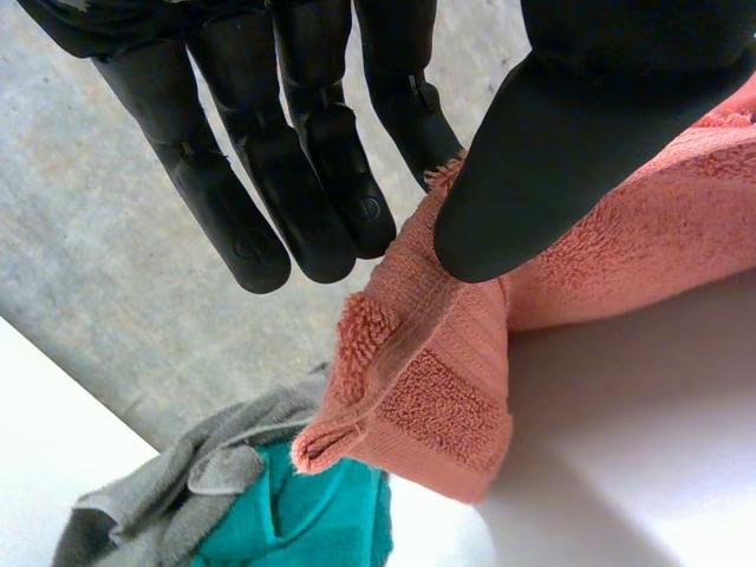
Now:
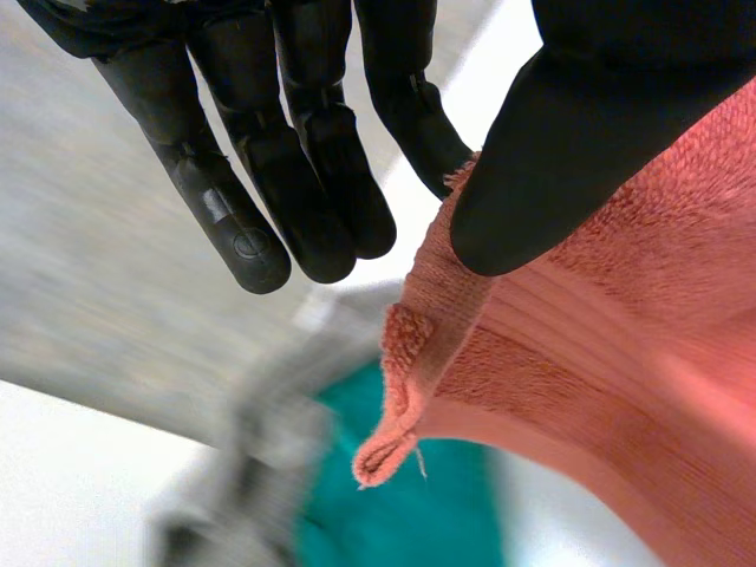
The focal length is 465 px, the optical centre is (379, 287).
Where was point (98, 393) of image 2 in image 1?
[106, 386]
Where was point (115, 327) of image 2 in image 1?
[141, 334]
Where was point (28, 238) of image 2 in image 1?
[104, 240]
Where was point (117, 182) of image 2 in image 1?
[186, 217]
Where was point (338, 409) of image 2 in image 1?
[266, 459]
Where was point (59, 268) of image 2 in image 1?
[117, 271]
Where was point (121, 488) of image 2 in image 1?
[82, 475]
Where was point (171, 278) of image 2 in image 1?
[202, 307]
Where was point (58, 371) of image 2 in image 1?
[82, 355]
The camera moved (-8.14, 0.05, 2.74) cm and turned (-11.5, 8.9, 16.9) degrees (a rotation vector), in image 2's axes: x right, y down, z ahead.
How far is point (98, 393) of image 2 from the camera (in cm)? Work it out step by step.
Same point in image 1: (106, 386)
Lens distortion: small
With the camera's turn undone = (106, 386) rotated by (11.5, -8.9, -16.9) degrees = (45, 388)
Disparity in x = 45 - 98 = -53 px
Pixels from centre = 45 - 379 = -334 px
Depth = (focal length × move right - pixels from centre × move ahead) / disparity = (465 × (-8.14) - (-334) × 2.74) / (-53) = (-3785.1 - (-915.16)) / (-53) = -2869.94 / (-53) = 54.1 cm
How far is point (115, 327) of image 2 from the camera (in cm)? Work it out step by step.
Same point in image 1: (141, 334)
Lens distortion: small
With the camera's turn undone = (141, 334) rotated by (11.5, -8.9, -16.9) degrees = (60, 325)
Disparity in x = 60 - 115 = -55 px
Pixels from centre = 60 - 379 = -319 px
Depth = (focal length × move right - pixels from centre × move ahead) / disparity = (465 × (-8.14) - (-319) × 2.74) / (-55) = (-3785.1 - (-874.06)) / (-55) = -2911.04 / (-55) = 52.9 cm
